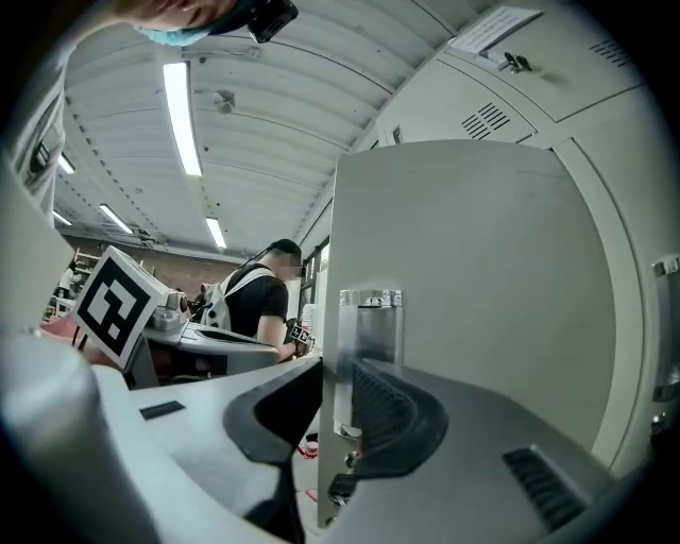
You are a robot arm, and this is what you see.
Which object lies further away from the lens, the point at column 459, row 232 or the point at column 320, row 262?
the point at column 320, row 262
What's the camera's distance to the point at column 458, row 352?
~3.3 inches
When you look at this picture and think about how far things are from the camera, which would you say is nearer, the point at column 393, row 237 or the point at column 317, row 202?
the point at column 393, row 237
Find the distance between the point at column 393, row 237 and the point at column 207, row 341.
~7.2 inches
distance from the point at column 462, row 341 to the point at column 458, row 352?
~0.3 inches
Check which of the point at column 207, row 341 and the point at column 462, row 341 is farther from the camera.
the point at column 207, row 341
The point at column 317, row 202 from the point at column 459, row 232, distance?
~93.0 inches
